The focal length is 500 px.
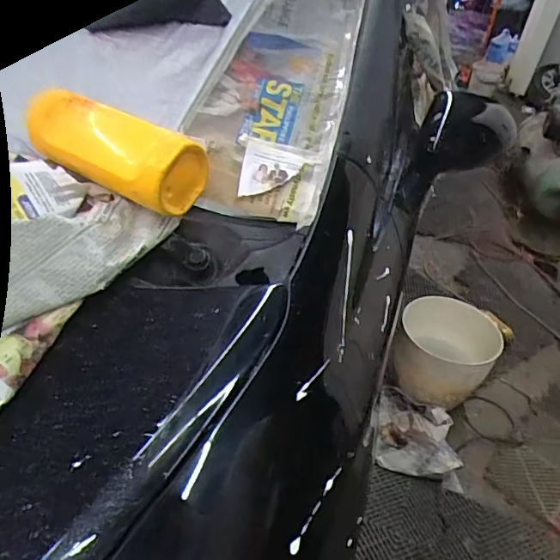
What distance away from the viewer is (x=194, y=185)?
0.534 meters

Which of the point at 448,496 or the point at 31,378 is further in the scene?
the point at 448,496

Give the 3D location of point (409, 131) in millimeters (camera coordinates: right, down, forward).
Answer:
(299, -342, 1156)

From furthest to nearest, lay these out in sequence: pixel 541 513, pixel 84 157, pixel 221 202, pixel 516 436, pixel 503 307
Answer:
pixel 503 307 → pixel 516 436 → pixel 541 513 → pixel 221 202 → pixel 84 157

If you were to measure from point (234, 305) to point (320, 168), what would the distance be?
230 millimetres

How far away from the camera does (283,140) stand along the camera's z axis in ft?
2.132

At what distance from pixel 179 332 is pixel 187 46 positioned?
0.428 meters

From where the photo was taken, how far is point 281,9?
76.2cm

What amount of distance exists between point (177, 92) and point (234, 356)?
1.217 feet

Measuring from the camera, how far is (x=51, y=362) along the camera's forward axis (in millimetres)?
449

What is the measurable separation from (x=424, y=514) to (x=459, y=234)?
67.27 inches

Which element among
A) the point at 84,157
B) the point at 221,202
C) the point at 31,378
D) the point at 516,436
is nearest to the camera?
the point at 31,378

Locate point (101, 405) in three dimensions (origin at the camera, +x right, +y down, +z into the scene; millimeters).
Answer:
(-156, 110, 436)

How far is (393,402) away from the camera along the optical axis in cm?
168.8

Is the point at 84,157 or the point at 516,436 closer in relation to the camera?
the point at 84,157

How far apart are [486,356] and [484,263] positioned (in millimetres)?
867

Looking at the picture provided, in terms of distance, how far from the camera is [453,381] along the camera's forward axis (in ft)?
5.122

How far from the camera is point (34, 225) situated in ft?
1.430

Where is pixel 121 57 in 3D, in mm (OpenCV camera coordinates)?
(-216, -304, 683)

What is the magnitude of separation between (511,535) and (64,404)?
1406 mm

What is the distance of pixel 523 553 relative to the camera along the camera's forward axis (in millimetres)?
1366

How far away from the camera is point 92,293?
18.45 inches

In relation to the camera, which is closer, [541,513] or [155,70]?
[155,70]
